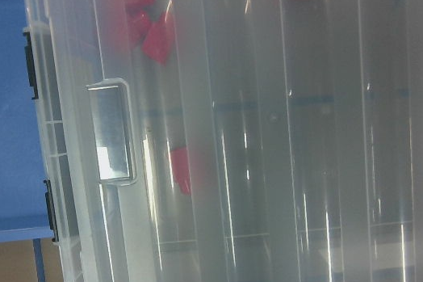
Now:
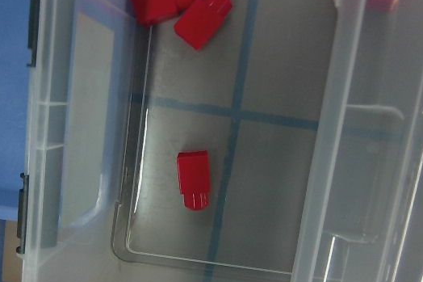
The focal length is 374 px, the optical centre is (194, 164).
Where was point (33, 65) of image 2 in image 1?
[36, 97]
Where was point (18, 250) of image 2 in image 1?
[53, 241]
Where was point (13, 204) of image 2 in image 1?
[44, 222]
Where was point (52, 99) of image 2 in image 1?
[54, 118]
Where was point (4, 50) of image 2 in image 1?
[12, 101]
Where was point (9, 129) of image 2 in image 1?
[28, 164]
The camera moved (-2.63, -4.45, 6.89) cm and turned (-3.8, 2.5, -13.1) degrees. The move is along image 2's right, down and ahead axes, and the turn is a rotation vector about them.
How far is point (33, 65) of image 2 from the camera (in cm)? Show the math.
Match in image 1: (36, 97)
Lens distortion: small
Corrected for the turn = (36, 97) rotated by (3.8, -2.5, 13.1) degrees = (37, 32)
Disparity in y = 32 - 65 = -33 px
Pixels from centre = 32 - 164 = -132 px
Depth = (focal length * move down - pixels from centre * move ahead) / disparity = (374 * (-4.45) - (-132) * 6.89) / (-33) = (-1664.3 - (-909.48)) / (-33) = -754.82 / (-33) = 22.9 cm
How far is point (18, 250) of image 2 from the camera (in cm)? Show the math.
Match in image 1: (53, 241)
Lens distortion: small
Corrected for the turn = (53, 241) rotated by (3.8, -2.5, 13.1) degrees = (24, 181)
Disparity in y = 181 - 250 = -69 px
Pixels from centre = 181 - 164 = 17 px
Depth = (focal length * move down - pixels from centre * move ahead) / disparity = (374 * (-4.45) - 17 * 6.89) / (-69) = (-1664.3 - 117.13) / (-69) = -1781.43 / (-69) = 25.8 cm
